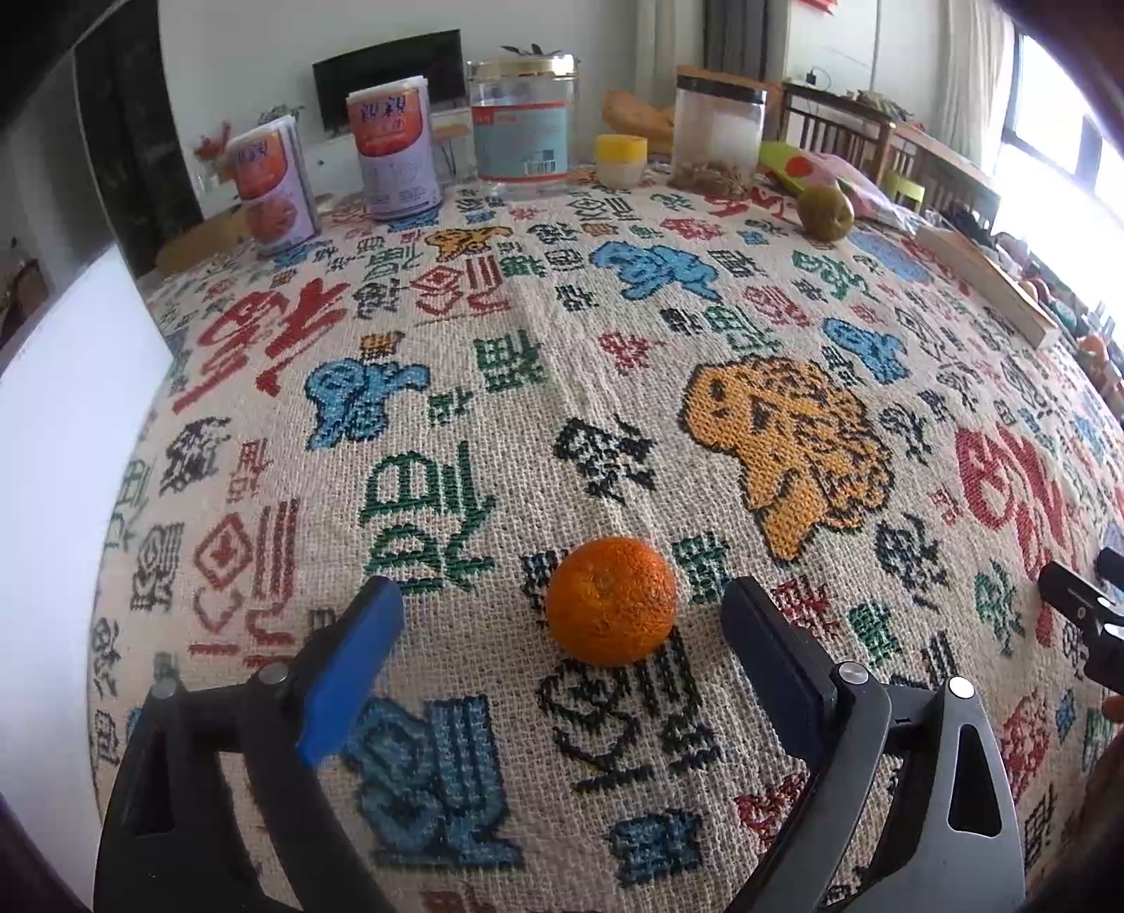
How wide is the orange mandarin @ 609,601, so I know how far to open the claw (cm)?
roughly 3.2 cm
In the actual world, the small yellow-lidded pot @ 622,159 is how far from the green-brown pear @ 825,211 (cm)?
They're about 17.7 cm apart.
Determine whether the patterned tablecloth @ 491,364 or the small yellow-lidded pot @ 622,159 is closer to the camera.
The patterned tablecloth is nearer the lens.
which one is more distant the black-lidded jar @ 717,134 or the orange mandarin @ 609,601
The more distant is the black-lidded jar.
